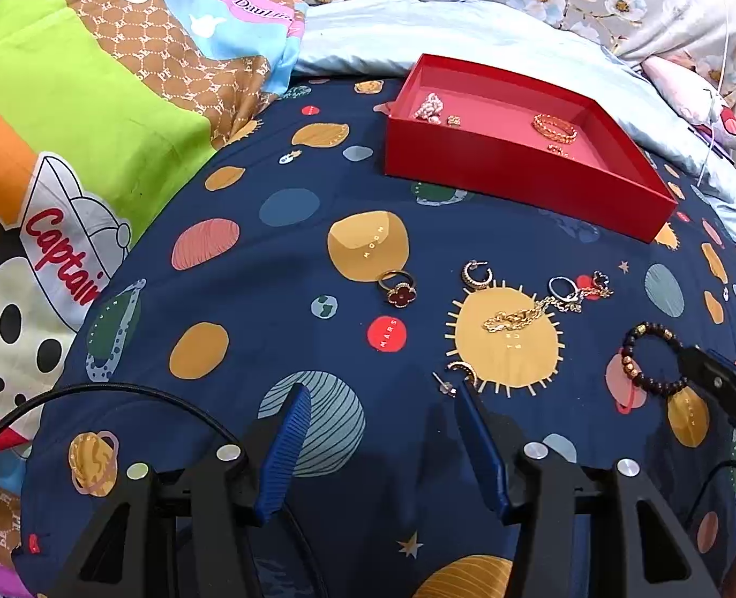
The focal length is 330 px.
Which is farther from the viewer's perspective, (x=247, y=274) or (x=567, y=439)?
(x=247, y=274)

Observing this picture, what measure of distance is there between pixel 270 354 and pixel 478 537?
125mm

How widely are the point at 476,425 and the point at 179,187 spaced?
274mm

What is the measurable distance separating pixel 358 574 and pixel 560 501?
90 mm

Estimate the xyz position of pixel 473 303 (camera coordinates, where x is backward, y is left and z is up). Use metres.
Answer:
(-0.172, -0.057, -0.002)

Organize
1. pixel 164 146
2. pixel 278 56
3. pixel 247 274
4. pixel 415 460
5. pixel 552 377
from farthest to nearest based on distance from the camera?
1. pixel 278 56
2. pixel 164 146
3. pixel 247 274
4. pixel 552 377
5. pixel 415 460

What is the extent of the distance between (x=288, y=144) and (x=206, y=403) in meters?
0.226

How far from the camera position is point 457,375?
0.149 m

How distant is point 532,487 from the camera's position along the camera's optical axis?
0.205ft

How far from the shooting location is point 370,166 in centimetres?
24.0

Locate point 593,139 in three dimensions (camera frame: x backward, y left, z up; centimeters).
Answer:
(-30.4, -27.9, 20.1)

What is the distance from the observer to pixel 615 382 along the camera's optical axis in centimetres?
14.3

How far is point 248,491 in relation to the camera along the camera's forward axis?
0.065 meters

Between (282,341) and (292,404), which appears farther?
(282,341)

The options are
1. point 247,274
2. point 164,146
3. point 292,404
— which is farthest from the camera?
point 164,146

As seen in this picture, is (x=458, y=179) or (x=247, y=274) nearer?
(x=247, y=274)

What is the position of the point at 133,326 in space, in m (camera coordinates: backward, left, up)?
(-0.154, 0.135, -0.015)

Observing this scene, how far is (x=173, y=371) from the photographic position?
0.143 m

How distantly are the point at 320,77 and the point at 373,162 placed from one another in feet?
0.845

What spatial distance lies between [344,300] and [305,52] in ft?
1.270

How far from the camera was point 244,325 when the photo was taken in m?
0.159

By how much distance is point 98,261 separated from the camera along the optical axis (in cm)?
17.1

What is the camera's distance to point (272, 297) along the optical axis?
169mm
